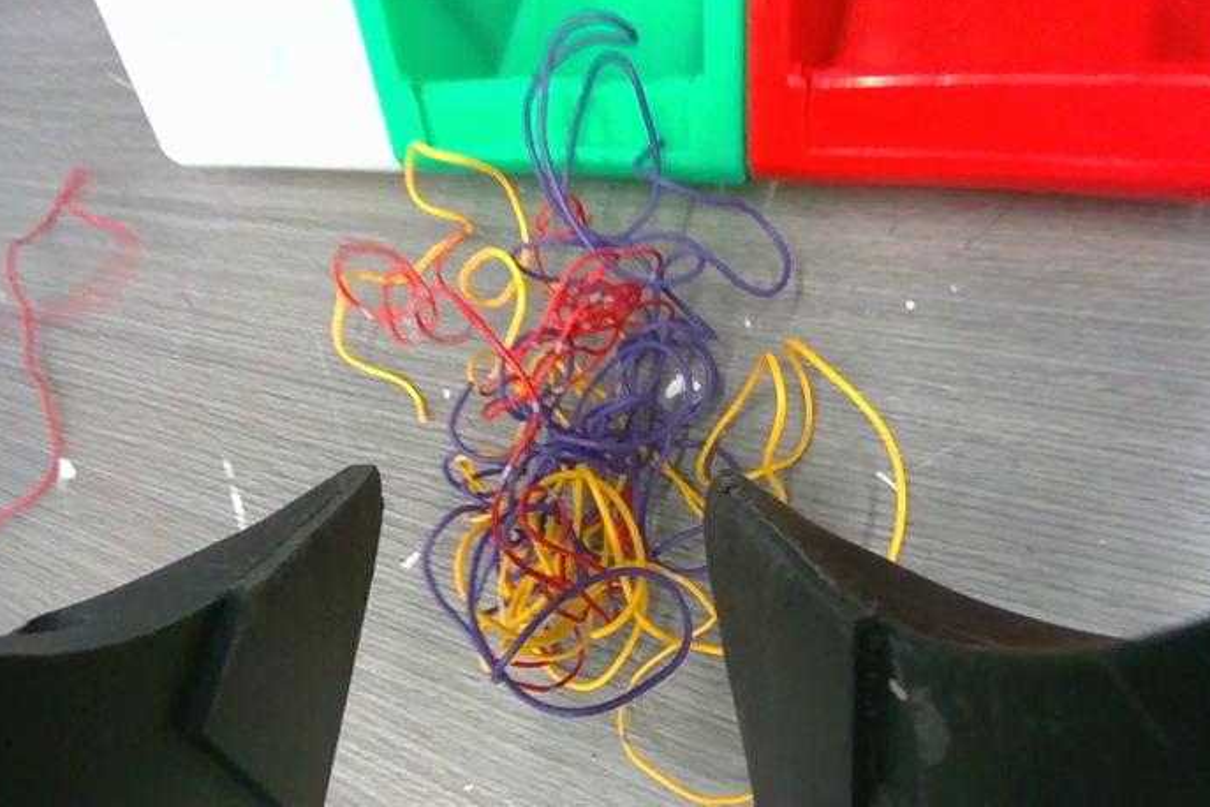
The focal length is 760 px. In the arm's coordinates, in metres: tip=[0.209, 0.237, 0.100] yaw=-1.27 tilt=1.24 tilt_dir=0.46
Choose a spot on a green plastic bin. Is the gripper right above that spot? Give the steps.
Green plastic bin: pixel (460, 18)
Spot straight below the gripper: (623, 522)
Error right in the image ~ -0.051 m
Error up in the image ~ 0.178 m
Image right, in the arm's axes = (cos(yaw), sin(yaw)) = (cos(-1.27), sin(-1.27)) = (0.296, -0.955)
Image up, in the arm's axes = (-sin(yaw), cos(yaw)) = (0.955, 0.296)
Move = error right * image right + error up * image up = -0.051 * (0.296, -0.955) + 0.178 * (0.955, 0.296) = (0.155, 0.101) m
Target = tip + move = (0.209, 0.237) + (0.155, 0.101) = (0.364, 0.338) m
Distance to move = sqrt(0.155**2 + 0.101**2) = 0.185 m
Lined up (within 0.02 m)? 0.185 >= 0.02, so no
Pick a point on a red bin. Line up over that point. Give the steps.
Red bin: pixel (1092, 76)
Spot straight below the gripper: (623, 522)
Error right in the image ~ 0.116 m
Error up in the image ~ 0.087 m
Image right, in the arm's axes = (cos(yaw), sin(yaw)) = (cos(-1.27), sin(-1.27)) = (0.296, -0.955)
Image up, in the arm's axes = (-sin(yaw), cos(yaw)) = (0.955, 0.296)
Move = error right * image right + error up * image up = 0.116 * (0.296, -0.955) + 0.087 * (0.955, 0.296) = (0.117, -0.085) m
Target = tip + move = (0.209, 0.237) + (0.117, -0.085) = (0.326, 0.152) m
Distance to move = sqrt(0.117**2 + (-0.085)**2) = 0.145 m
Already lined up (within 0.02 m)? 0.145 >= 0.02, so no
